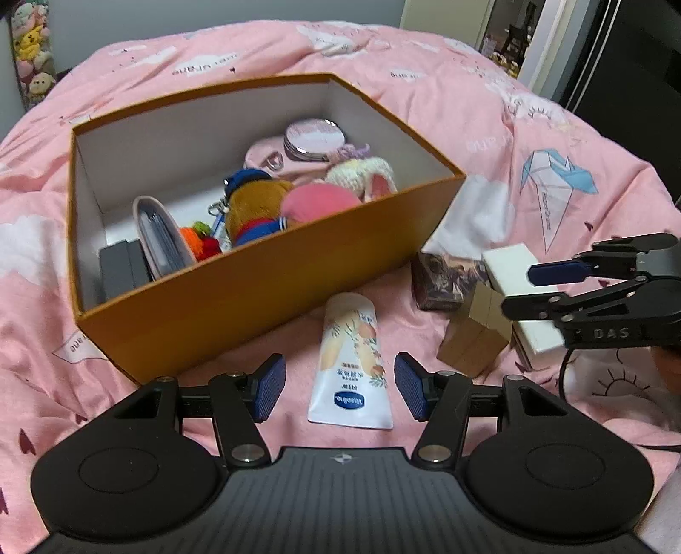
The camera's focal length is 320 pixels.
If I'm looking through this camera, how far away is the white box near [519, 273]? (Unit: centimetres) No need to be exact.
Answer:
31
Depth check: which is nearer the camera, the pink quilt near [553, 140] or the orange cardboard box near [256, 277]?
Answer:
orange cardboard box
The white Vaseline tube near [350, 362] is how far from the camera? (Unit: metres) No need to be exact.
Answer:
0.23
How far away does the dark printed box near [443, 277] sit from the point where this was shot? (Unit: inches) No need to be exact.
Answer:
12
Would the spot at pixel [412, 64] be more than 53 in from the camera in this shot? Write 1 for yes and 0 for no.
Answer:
0
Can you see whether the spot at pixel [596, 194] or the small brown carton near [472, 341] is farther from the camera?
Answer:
spot at pixel [596, 194]
